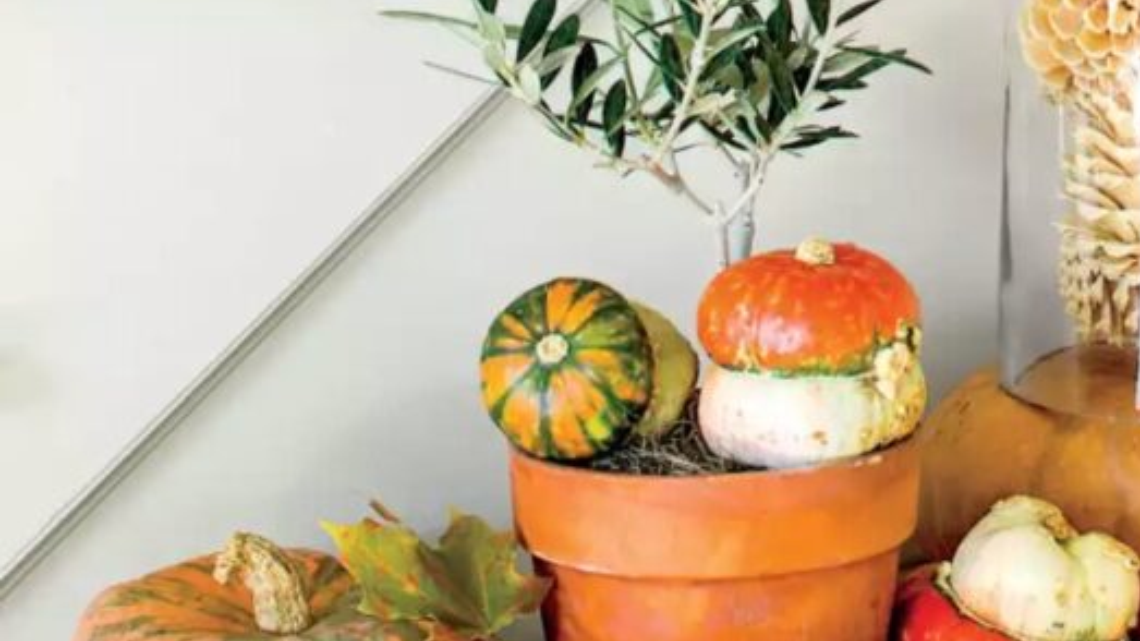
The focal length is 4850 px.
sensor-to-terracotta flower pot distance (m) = 1.9
